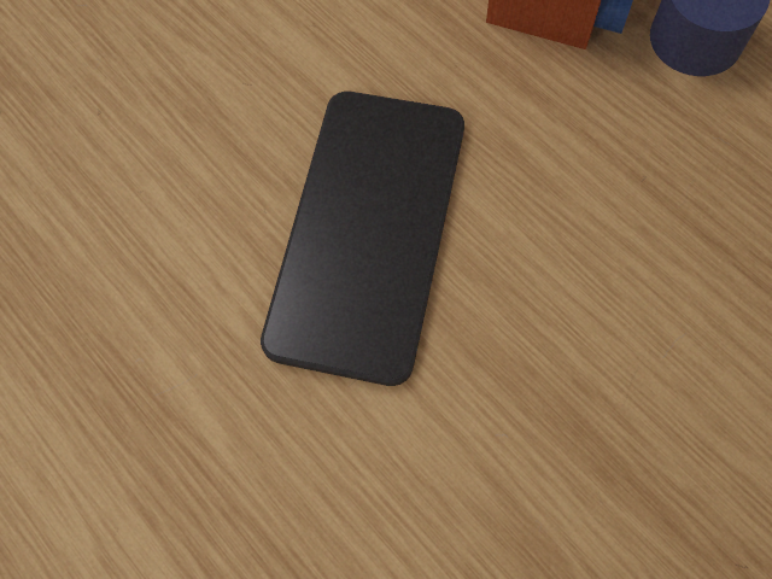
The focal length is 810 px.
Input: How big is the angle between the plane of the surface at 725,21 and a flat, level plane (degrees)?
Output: 0
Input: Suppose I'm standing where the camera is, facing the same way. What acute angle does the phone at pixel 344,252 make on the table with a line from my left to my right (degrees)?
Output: 78
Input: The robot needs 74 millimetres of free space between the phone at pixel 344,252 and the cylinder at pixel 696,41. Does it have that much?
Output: Yes.
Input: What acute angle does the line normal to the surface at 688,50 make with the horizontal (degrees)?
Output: 0
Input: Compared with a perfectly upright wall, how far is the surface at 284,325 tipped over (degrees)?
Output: 90
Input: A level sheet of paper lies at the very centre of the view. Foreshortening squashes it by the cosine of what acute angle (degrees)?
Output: 21
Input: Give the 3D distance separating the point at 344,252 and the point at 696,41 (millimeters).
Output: 212
